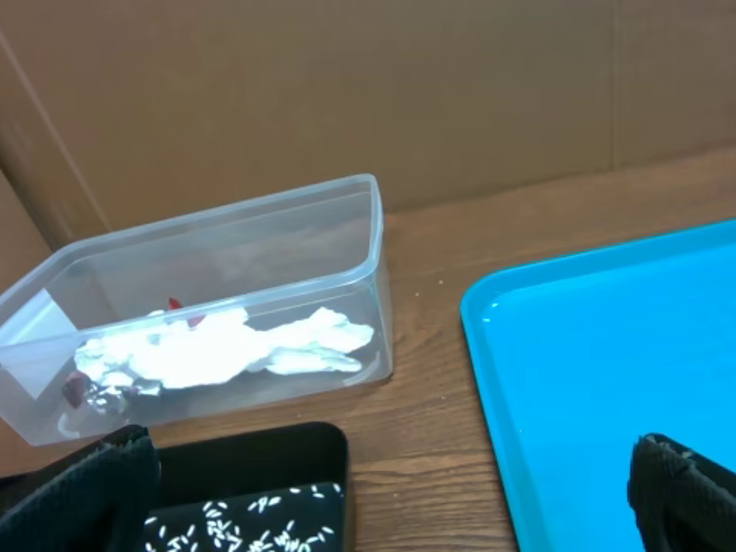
Now determine: the spot at (x=469, y=80) or the spot at (x=466, y=382), which is farther from the camera?
spot at (x=469, y=80)
Quick check: how far is the spot at (x=653, y=221) from the spot at (x=342, y=279), in centimetres? No need to be exact. Digits only.
31
I'm trying to tell which is farther from the camera, the spot at (x=80, y=193) or the spot at (x=342, y=279).
spot at (x=80, y=193)
How far is the spot at (x=466, y=382) away from the spot at (x=80, y=193), in centimetres? No need to be exact. Digits only.
54
Say the depth of the spot at (x=137, y=249). [centimetres] No need to be exact. Digits only.
46
Please report the distance between the lens and the spot at (x=653, y=221). [centimetres] No need to be exact. Digits only.
44
